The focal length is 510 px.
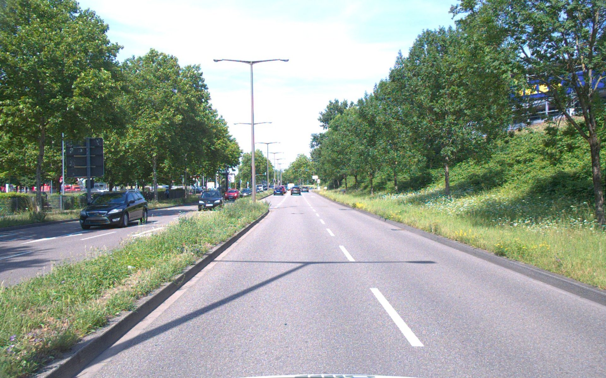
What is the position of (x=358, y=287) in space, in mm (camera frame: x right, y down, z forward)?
(795, 1531, 8069)

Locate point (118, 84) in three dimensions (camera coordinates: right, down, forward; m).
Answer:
(-10.27, -5.23, 27.60)

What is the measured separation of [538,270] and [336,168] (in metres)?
63.9

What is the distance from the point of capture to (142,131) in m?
53.4

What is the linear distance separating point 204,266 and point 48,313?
15.4 feet

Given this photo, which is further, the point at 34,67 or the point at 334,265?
the point at 34,67

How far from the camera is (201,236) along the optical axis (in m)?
12.5

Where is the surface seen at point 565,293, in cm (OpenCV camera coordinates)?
(390, 156, 771)

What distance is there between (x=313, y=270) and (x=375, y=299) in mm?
2726

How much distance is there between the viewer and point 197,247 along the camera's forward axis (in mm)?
11282

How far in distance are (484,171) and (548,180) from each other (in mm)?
15077

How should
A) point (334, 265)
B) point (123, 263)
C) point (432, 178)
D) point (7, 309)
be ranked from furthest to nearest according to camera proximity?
1. point (432, 178)
2. point (334, 265)
3. point (123, 263)
4. point (7, 309)

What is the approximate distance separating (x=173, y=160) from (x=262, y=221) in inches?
1520

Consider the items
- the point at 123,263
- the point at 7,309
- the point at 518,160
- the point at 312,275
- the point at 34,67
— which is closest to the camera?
the point at 7,309

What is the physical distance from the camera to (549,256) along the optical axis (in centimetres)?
973

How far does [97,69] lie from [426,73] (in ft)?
61.8

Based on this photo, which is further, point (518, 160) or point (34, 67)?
point (518, 160)

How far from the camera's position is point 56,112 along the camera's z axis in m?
27.9

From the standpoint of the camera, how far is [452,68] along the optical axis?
48.7ft

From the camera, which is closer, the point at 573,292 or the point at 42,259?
the point at 573,292

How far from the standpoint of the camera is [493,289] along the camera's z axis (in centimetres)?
795

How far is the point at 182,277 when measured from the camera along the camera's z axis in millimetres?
8004

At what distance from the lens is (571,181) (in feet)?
65.1
